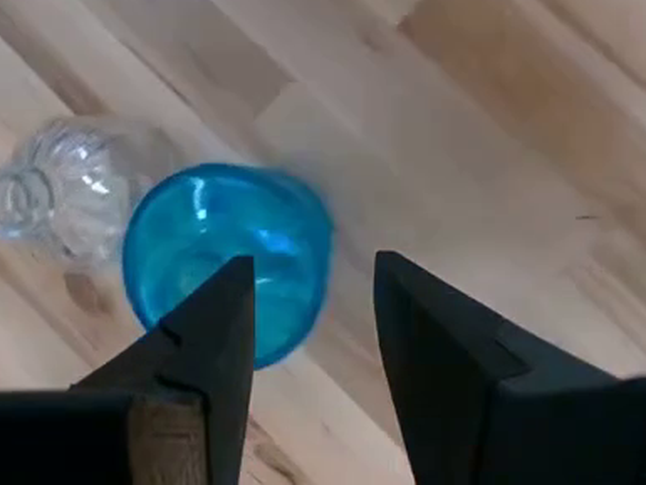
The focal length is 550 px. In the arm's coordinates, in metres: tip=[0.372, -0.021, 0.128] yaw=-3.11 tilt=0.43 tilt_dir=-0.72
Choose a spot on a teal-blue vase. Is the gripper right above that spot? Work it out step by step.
Teal-blue vase: at (291, 257)
Where the gripper would land: (388, 206)
Error right in the picture ≈ -0.021 m
Error up in the picture ≈ -0.009 m
Picture right, in the arm's axes = (cos(yaw), sin(yaw)) = (cos(-3.11), sin(-3.11)) = (-1.000, -0.032)
Picture up, in the arm's axes = (-sin(yaw), cos(yaw)) = (0.032, -1.000)
Move = error right × picture right + error up × picture up = -0.021 × (-1.000, -0.032) + (-0.009) × (0.032, -1.000) = (0.021, 0.010) m
Target = tip + move = (0.372, -0.021) + (0.021, 0.010) = (0.393, -0.011) m
Distance to move = √(0.021² + 0.010²) = 0.023 m
Lined up (within 0.02 m)? 0.023 ≥ 0.02, so no
